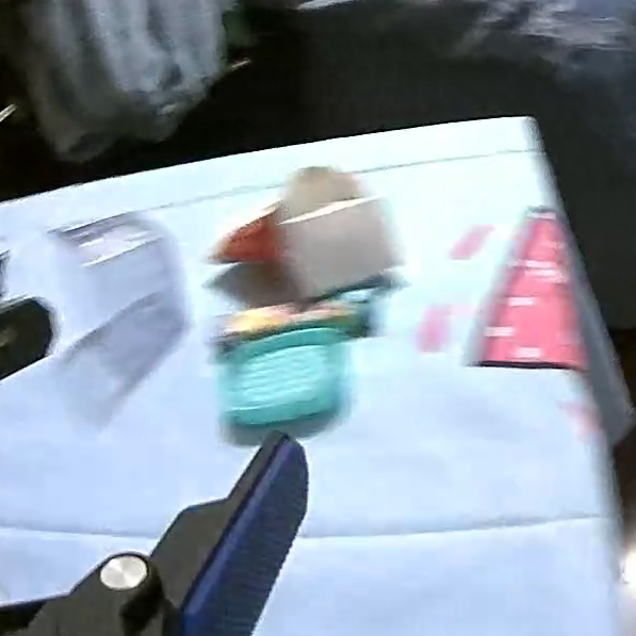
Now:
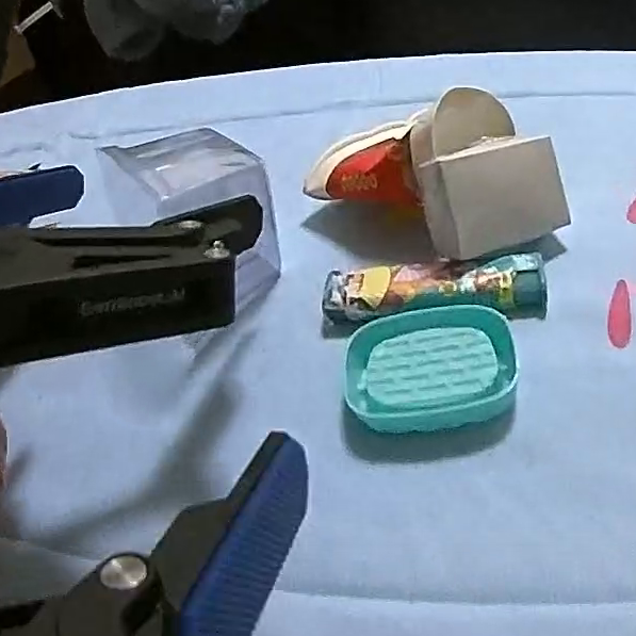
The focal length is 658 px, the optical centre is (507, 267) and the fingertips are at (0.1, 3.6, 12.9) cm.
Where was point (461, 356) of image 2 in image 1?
[303, 366]
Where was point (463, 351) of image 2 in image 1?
[305, 362]
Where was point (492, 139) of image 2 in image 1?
[335, 203]
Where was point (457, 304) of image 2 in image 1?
[304, 329]
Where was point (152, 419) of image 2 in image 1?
[91, 434]
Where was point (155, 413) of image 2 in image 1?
[92, 430]
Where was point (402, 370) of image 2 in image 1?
[262, 379]
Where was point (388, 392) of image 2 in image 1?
[252, 395]
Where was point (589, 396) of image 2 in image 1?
[401, 389]
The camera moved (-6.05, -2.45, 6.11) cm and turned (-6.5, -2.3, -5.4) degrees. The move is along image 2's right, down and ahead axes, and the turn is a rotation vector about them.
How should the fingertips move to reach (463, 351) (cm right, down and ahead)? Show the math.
In image 1: (305, 362)
Lens distortion: too large to triangulate
Depth by eye: about 20.7 cm
Right of the camera = (x - centre x) * depth / focal length = (463 - 507) * 20.7 / 658 = -1.4 cm
Down from the camera = (y - centre y) * depth / focal length = (351 - 267) * 20.7 / 658 = 2.6 cm
Offset = (right, down, depth) - fingertips = (-1.4, 2.6, 20.7) - (0.1, 3.6, 12.9) = (-1.5, -1.0, 7.8) cm
Between the fingers? no
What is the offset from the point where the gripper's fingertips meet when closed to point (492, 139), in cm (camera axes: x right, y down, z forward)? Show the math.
In image 1: (335, 203)
Lens distortion: small
With the camera's turn undone = (335, 203) rotated by (6.5, 2.3, 5.4) degrees = (370, 113)
Parallax in x = 370 - 492 = -122 px
Pixels from centre = 370 - 507 = -137 px
Depth = (focal length * move right - pixels from centre * move ahead) / parallax = (658 * (-6.05) - (-137) * 6.11) / (-122) = (-3980.9 - (-837.07)) / (-122) = -3143.83 / (-122) = 25.8 cm
Right of the camera = (x - centre x) * depth / focal length = (492 - 507) * 25.8 / 658 = -0.6 cm
Down from the camera = (y - centre y) * depth / focal length = (139 - 267) * 25.8 / 658 = -5.0 cm
Offset = (right, down, depth) - fingertips = (-0.6, -5.0, 25.8) - (0.1, 3.6, 12.9) = (-0.7, -8.6, 12.9) cm
Between the fingers? no
